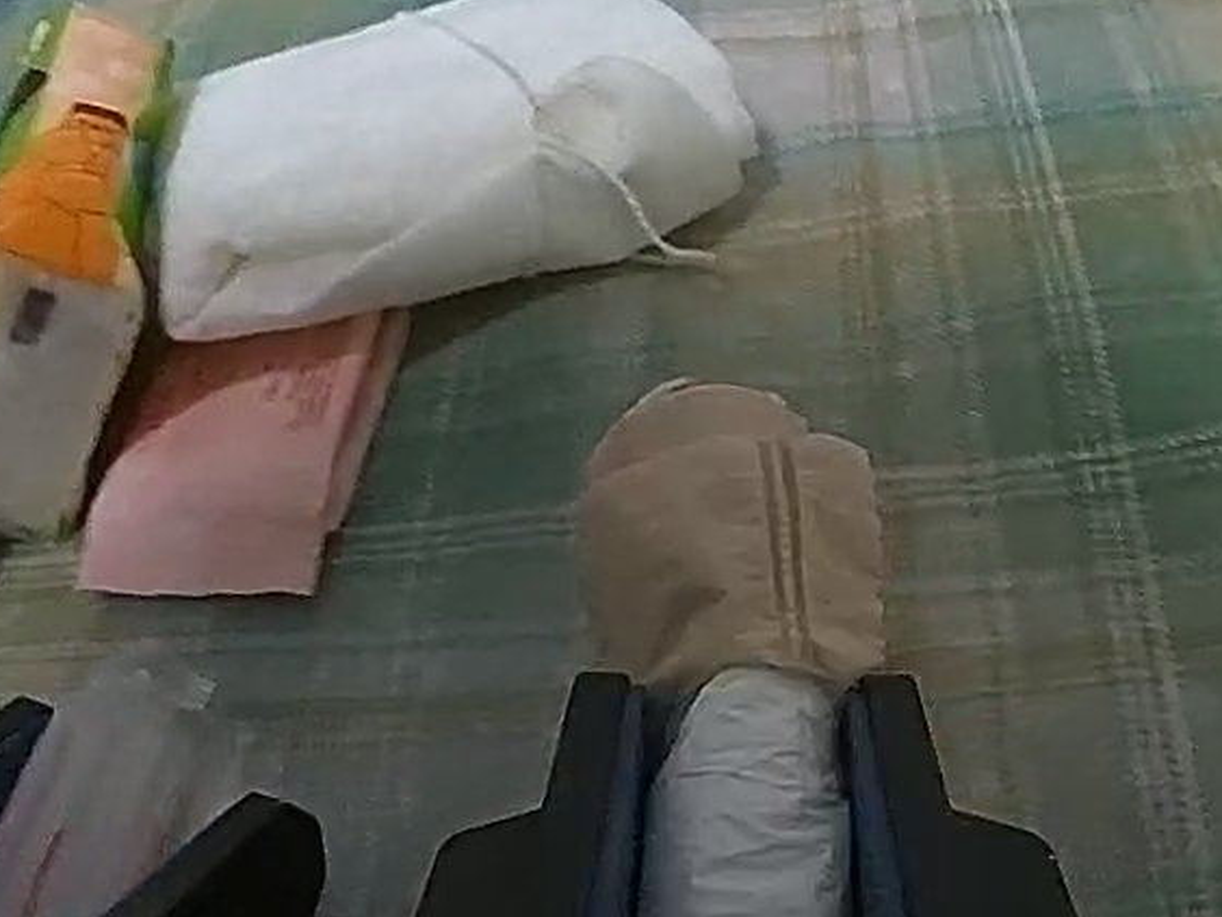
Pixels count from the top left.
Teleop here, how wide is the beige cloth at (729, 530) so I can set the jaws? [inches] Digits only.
1.2

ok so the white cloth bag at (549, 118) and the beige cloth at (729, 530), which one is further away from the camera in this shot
white cloth bag

